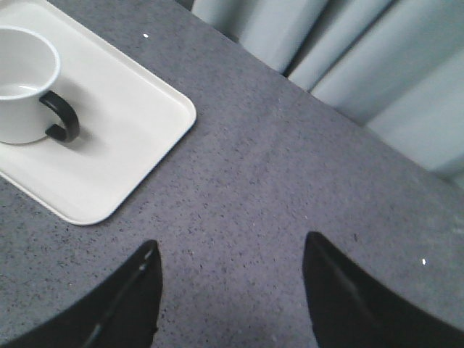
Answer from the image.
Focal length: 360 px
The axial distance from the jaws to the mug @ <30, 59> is 30.4 cm.
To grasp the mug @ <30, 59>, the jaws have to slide left.
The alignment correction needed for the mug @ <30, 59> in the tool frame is 22.1 cm left and 4.1 cm up.
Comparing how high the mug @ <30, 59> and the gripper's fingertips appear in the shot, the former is higher.
